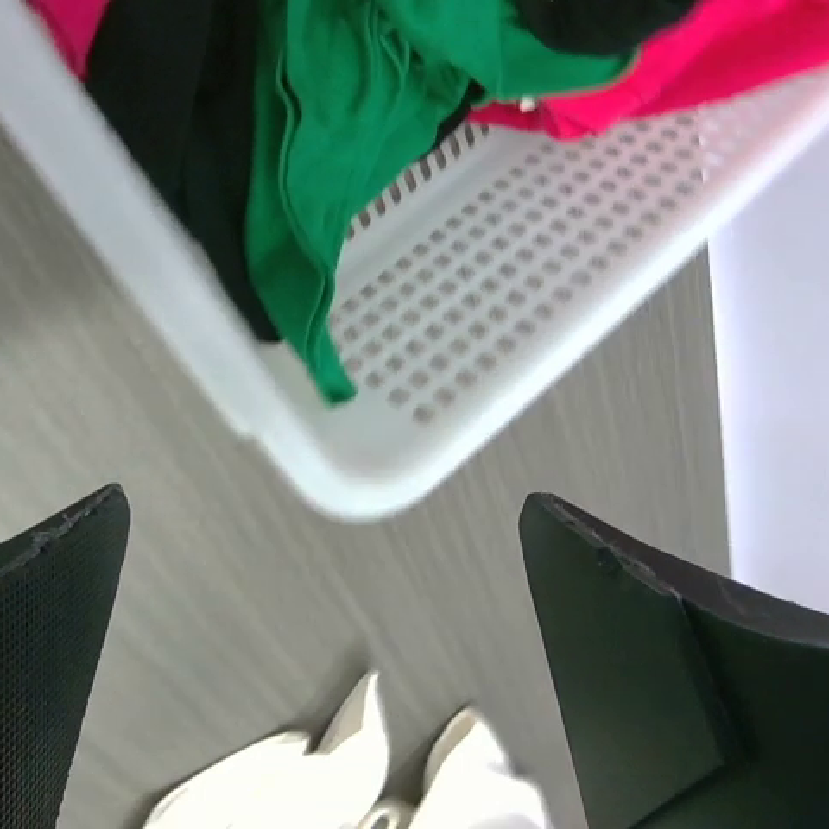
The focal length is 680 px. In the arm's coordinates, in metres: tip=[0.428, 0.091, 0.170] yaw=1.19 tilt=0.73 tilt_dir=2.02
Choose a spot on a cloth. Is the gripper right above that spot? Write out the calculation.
Cloth: pixel (361, 78)
Spot straight below the gripper: (238, 429)
Gap right in the picture ≈ 0.063 m
Gap up in the picture ≈ 0.095 m
Picture right, in the arm's axes = (cos(yaw), sin(yaw)) = (cos(1.19), sin(1.19)) = (0.372, 0.928)
Picture up, in the arm's axes = (-sin(yaw), cos(yaw)) = (-0.928, 0.372)
Move = gap right × picture right + gap up × picture up = 0.063 × (0.372, 0.928) + 0.095 × (-0.928, 0.372) = (-0.065, 0.094) m
Target = tip + move = (0.428, 0.091) + (-0.065, 0.094) = (0.363, 0.185) m
Distance to move = √((-0.065)² + 0.094²) = 0.114 m
Lined up (within 0.02 m)? 0.114 ≥ 0.02, so no
